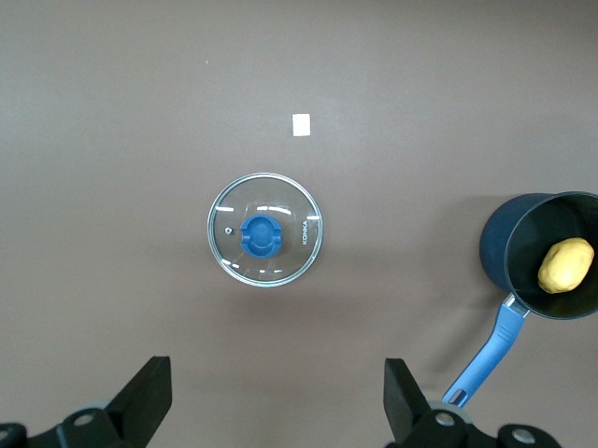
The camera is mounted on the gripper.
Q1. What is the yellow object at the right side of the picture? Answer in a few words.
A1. A potato or lemon-like item

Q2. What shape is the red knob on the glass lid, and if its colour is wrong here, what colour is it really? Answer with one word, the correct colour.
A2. Blue

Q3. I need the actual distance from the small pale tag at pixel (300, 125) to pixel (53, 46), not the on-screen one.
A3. Roughly 36.8 centimeters.

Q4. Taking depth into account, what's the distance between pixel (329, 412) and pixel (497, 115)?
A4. roughly 52.3 centimeters

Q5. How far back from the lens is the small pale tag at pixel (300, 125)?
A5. 52.3 centimeters from the camera.

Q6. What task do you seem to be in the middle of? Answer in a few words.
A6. Putting a lid on a pot

